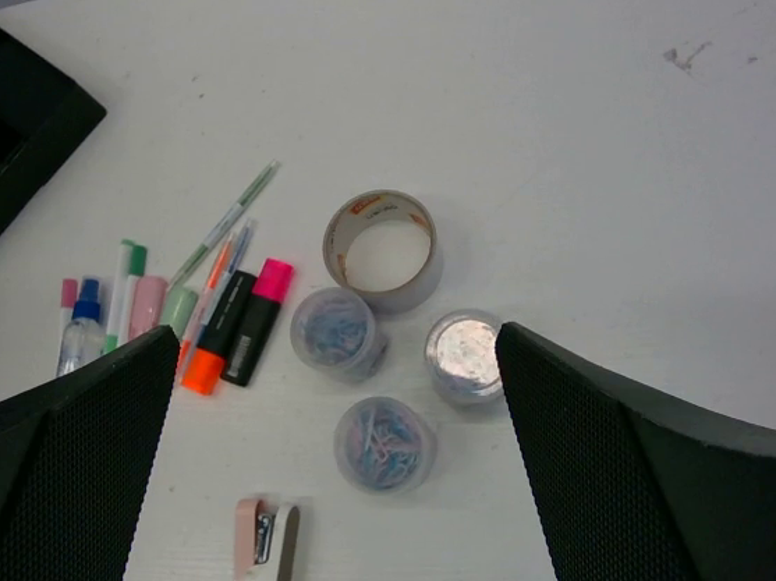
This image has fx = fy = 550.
### Which way should the camera pan to bring the pink-white stapler at pixel (266, 530) to the middle of the frame: left or right?
A: left
B: right
A: left

### Which vertical line of a 3x3 composition grid lies closer to the pink-white stapler at pixel (266, 530): right or left?
A: left
B: right
A: left

